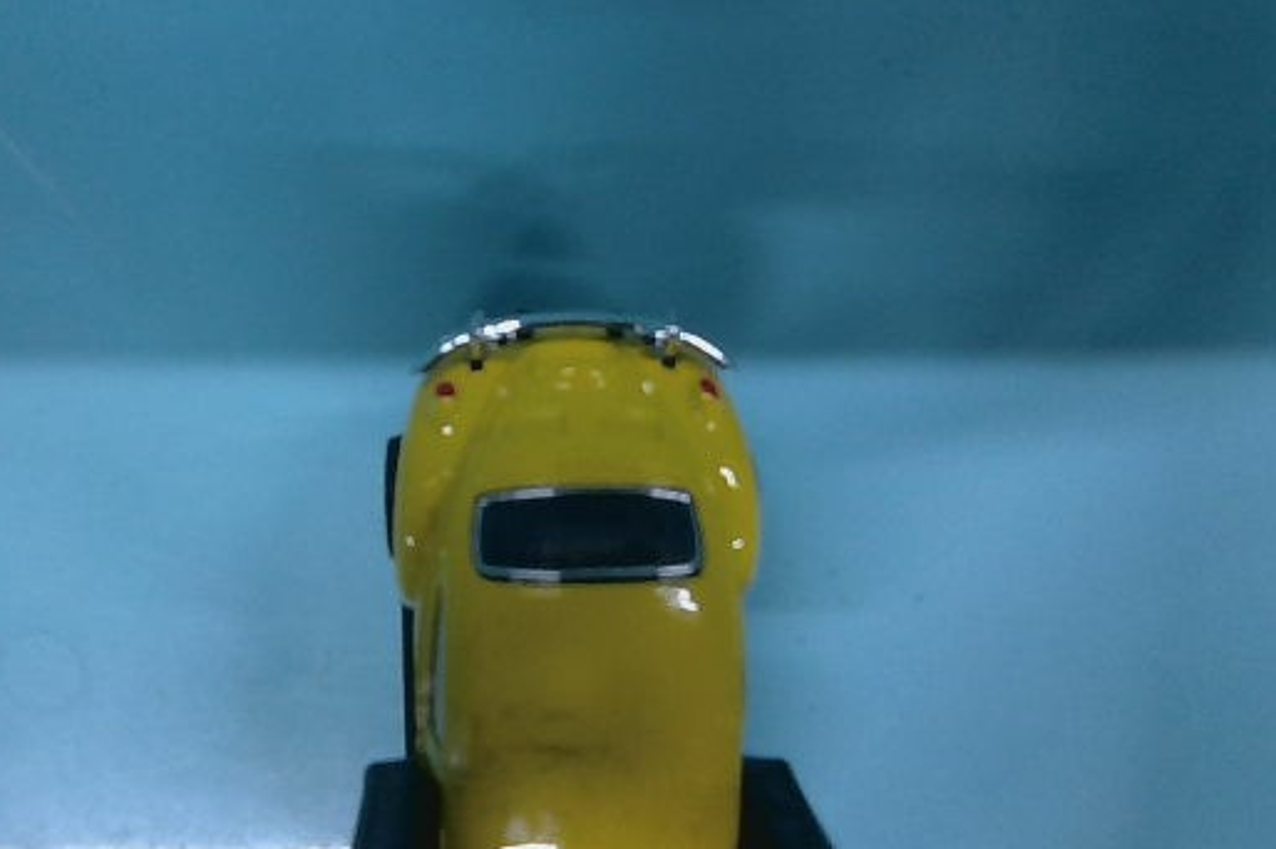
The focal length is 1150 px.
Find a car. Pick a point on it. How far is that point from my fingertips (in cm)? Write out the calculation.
Where the fingertips would meet: pixel (579, 835), depth ≈ 16.0 cm
Car: pixel (572, 472), depth ≈ 13.6 cm
Ahead = object depth - fingertip depth = 13.6 - 16.0 = -2.4 cm
Right of the fingertips ≈ -0.2 cm
Down from the fingertips ≈ -5.2 cm
Total distance = √(ahead² + right² + down²) = √((-2.4)² + (-0.2)² + (-5.2)²) = 5.7 cm
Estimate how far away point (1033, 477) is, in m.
0.173
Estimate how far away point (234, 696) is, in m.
0.183
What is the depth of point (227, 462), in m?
0.175
